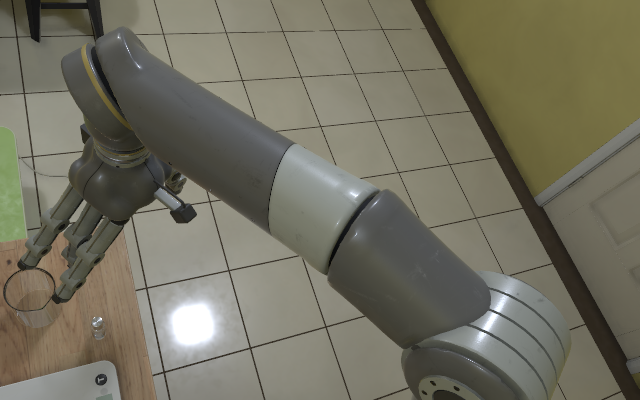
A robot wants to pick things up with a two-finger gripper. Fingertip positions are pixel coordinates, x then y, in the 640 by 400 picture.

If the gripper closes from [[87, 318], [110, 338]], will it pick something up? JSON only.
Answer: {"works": true}

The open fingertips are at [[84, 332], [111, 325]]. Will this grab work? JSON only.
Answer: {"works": true}

